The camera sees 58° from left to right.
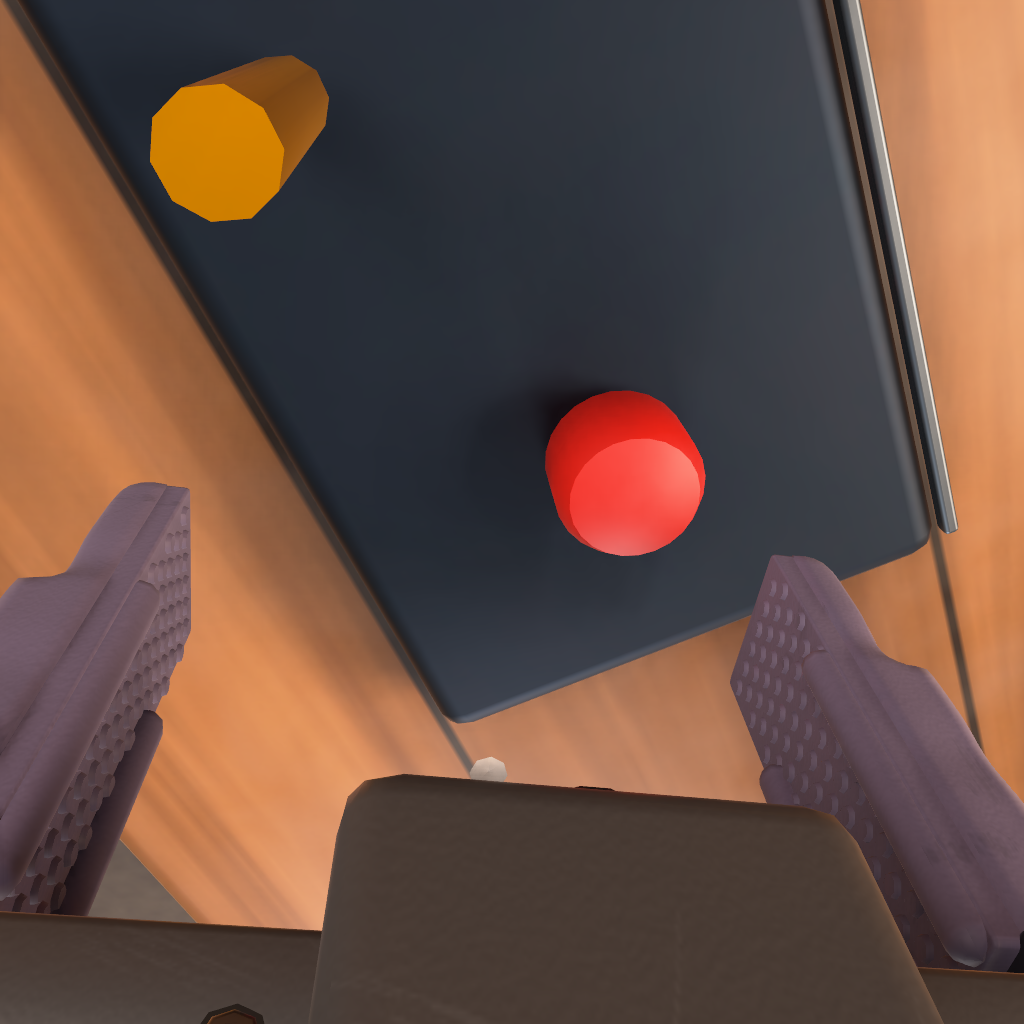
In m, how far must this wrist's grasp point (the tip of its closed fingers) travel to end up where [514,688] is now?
0.04

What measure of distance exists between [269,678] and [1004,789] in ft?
0.49

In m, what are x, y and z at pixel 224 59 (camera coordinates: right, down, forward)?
(-0.041, -0.065, 0.133)

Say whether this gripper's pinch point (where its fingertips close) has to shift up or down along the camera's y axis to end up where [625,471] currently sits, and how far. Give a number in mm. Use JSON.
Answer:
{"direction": "up", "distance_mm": 20}

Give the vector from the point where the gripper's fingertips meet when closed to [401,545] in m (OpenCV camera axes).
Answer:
(-0.015, -0.007, 0.017)

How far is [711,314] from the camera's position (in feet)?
0.52

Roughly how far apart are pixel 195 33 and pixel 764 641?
5.00 inches

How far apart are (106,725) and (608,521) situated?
8.1 centimetres

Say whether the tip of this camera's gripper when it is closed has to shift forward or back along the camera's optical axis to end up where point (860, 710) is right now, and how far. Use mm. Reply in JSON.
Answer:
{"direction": "back", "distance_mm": 36}

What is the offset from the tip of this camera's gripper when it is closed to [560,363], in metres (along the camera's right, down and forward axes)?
(0.014, -0.039, 0.003)

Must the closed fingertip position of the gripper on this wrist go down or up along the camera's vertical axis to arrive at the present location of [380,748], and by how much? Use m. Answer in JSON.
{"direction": "down", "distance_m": 0.043}

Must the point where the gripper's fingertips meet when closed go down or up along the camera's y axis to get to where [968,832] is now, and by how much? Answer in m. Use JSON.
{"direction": "down", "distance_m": 0.022}

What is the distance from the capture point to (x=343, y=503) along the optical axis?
16.9 cm

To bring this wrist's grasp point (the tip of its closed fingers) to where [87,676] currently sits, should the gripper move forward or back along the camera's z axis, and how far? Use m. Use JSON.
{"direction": "back", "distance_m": 0.053}

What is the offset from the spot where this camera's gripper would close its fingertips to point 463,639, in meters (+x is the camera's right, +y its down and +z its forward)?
(-0.004, 0.012, 0.029)

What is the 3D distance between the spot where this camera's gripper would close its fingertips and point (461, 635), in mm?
31

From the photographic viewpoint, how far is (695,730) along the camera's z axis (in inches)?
8.99

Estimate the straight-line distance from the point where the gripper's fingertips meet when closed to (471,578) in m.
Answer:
0.02

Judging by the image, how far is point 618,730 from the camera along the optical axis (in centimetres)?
22.6

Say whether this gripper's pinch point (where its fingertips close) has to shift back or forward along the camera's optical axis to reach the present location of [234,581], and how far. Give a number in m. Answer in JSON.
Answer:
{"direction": "forward", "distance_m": 0.038}
